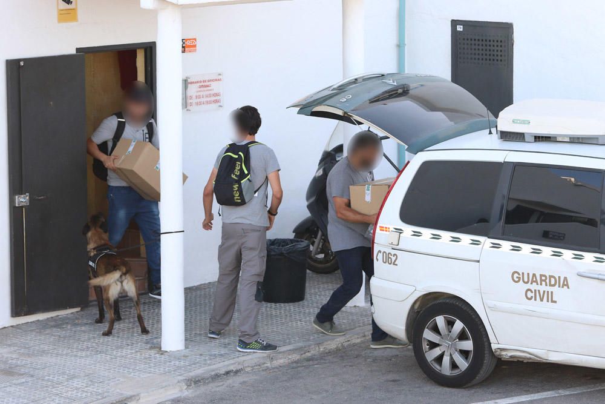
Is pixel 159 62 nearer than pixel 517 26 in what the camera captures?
Yes

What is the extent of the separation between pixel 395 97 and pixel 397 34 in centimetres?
938

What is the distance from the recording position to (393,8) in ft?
74.7

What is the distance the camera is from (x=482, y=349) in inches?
467

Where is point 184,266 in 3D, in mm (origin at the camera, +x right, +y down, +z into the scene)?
(-1294, 705, 18719)

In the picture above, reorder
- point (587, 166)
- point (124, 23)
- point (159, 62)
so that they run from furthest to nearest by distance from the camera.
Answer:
point (124, 23) > point (159, 62) > point (587, 166)

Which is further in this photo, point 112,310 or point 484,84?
point 484,84

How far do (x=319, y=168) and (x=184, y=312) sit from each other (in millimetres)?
2947

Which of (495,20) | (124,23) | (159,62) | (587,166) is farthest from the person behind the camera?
(495,20)

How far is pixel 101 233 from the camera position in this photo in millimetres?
15727

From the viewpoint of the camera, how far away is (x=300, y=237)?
19.8 meters

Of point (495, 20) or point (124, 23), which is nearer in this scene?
point (124, 23)

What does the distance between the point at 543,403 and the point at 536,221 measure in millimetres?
1238

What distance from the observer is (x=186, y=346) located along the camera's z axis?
14.5m

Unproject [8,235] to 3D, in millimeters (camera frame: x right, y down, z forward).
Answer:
(-2659, 307, 15414)

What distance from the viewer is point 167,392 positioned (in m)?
12.5

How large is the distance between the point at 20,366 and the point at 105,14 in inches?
178

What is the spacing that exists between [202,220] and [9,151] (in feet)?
13.3

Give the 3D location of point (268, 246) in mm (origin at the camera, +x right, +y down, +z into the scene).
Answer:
(-341, 449, 17297)

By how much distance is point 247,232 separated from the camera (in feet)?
46.2

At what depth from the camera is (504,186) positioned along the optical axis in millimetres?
11836

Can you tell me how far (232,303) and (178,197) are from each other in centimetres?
131

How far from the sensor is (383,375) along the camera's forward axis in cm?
1338
